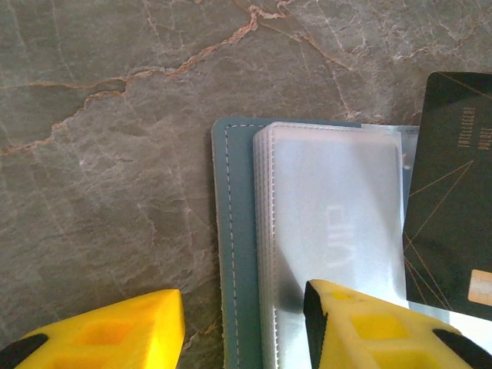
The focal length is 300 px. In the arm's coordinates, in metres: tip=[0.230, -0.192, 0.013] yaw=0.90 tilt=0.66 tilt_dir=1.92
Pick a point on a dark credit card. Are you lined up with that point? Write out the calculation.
Dark credit card: pixel (453, 200)
Spot straight below the gripper: (241, 294)
Gap right in the image ≈ 0.071 m
Gap up in the image ≈ 0.030 m
Image right, in the arm's axes = (cos(yaw), sin(yaw)) = (cos(0.90), sin(0.90)) = (0.622, 0.783)
Image up, in the arm's axes = (-sin(yaw), cos(yaw)) = (-0.783, 0.622)
Move = gap right · image right + gap up · image up = 0.071 · (0.622, 0.783) + 0.030 · (-0.783, 0.622) = (0.021, 0.074) m
Target = tip + move = (0.230, -0.192) + (0.021, 0.074) = (0.251, -0.118) m
Length of the move = √(0.021² + 0.074²) = 0.077 m
Lined up (within 0.02 m)? 0.077 ≥ 0.02, so no
